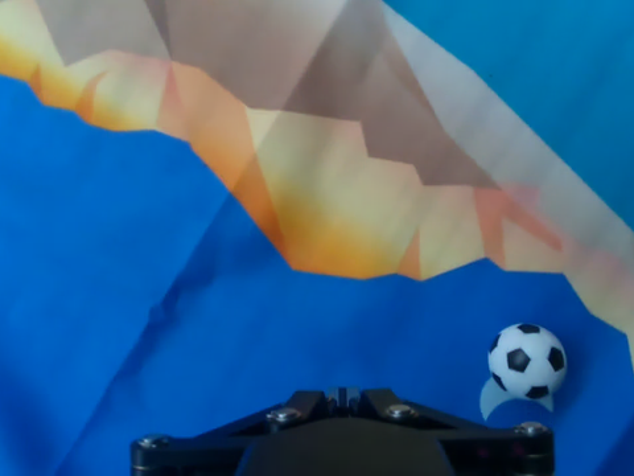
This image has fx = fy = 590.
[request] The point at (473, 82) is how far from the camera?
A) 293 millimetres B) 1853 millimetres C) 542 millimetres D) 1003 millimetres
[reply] A) 293 millimetres
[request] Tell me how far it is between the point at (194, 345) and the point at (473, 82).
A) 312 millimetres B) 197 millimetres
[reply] B) 197 millimetres
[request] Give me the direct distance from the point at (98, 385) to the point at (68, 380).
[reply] 16 millimetres
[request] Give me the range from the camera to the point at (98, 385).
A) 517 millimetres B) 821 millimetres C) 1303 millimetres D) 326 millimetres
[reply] D) 326 millimetres
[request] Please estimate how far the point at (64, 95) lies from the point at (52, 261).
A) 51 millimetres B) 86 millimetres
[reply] B) 86 millimetres
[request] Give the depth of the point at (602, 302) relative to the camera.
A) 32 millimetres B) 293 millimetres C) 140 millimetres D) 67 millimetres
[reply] B) 293 millimetres
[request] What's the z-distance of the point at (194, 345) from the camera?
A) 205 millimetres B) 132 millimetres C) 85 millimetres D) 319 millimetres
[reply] D) 319 millimetres
